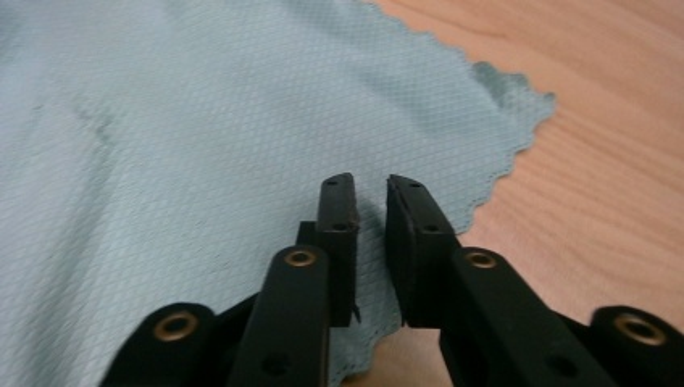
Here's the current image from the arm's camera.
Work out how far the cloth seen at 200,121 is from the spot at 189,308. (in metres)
0.082 m
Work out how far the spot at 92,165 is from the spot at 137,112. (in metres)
0.024 m
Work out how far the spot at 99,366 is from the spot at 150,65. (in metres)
0.105 m
